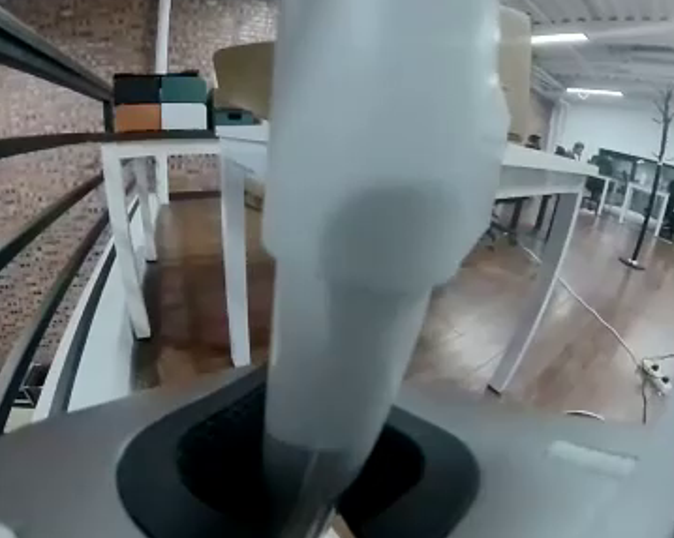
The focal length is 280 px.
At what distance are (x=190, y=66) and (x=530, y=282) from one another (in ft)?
10.300

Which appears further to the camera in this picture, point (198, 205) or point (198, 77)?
point (198, 205)

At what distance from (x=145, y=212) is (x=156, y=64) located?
5.106 feet

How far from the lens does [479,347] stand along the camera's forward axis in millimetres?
1127

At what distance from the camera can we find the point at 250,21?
1.993 meters

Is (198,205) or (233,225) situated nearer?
(233,225)

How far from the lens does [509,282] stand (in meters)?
1.666

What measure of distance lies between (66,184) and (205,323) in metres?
2.155

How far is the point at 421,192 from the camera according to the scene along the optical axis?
0.153ft

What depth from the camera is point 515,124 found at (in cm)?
23.3

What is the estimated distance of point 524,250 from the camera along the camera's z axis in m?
2.184

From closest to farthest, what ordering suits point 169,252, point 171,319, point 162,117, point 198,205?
point 162,117, point 171,319, point 169,252, point 198,205

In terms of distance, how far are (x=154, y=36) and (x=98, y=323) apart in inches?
98.73

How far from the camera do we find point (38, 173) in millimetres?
1521

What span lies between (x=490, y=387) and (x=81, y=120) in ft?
10.411

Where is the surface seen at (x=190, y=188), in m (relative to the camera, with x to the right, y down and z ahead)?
(-1.366, -0.751, 2.352)

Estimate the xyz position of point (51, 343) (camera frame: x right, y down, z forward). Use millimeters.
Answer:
(-2806, 876, 1979)

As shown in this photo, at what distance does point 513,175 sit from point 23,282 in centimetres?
349.6

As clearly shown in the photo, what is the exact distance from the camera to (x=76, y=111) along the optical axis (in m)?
1.516

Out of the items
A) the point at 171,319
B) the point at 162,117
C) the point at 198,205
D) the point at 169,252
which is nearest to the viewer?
the point at 162,117

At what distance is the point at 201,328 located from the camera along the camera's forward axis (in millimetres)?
997

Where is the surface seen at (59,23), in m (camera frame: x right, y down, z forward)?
(-2.195, -1.994, 1.088)

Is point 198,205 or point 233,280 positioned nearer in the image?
point 233,280
